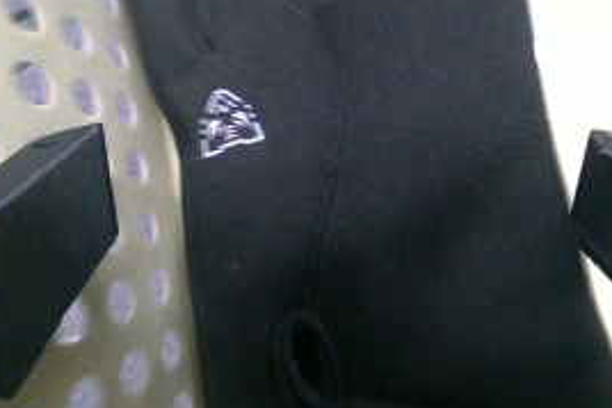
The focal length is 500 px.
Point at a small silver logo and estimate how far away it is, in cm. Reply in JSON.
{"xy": [231, 128], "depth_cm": 10.4}
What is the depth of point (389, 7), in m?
0.102
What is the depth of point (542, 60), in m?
0.125
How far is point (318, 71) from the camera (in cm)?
10.3
